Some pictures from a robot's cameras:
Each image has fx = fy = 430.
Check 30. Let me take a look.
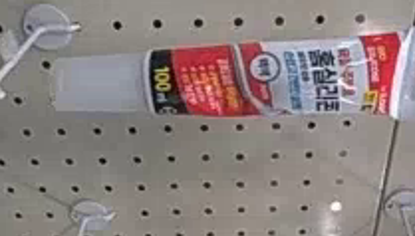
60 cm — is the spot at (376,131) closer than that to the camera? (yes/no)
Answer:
Yes.
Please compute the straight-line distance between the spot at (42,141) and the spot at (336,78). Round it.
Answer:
About 25 cm.
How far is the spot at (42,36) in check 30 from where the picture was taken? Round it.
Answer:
About 31 cm.
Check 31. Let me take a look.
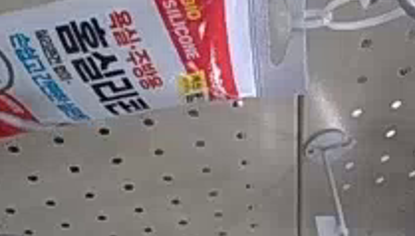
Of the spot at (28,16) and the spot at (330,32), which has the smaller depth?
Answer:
The spot at (28,16).
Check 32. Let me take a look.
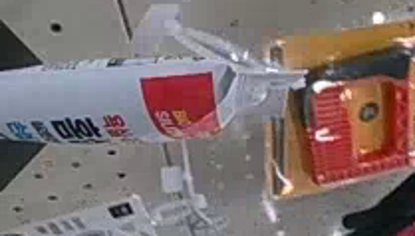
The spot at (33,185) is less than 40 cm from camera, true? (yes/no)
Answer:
Yes.
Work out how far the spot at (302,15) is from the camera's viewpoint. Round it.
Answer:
About 31 cm.
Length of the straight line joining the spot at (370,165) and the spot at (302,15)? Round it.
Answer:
About 12 cm.
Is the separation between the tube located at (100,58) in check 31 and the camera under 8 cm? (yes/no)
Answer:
No.
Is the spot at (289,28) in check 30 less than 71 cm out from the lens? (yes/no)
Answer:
Yes.
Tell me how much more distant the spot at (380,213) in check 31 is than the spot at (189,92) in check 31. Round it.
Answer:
About 26 cm.
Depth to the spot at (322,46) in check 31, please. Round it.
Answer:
About 25 cm.
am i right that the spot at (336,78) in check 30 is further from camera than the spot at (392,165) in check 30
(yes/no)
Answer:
No.
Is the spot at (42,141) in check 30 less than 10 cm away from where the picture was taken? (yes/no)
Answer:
No.
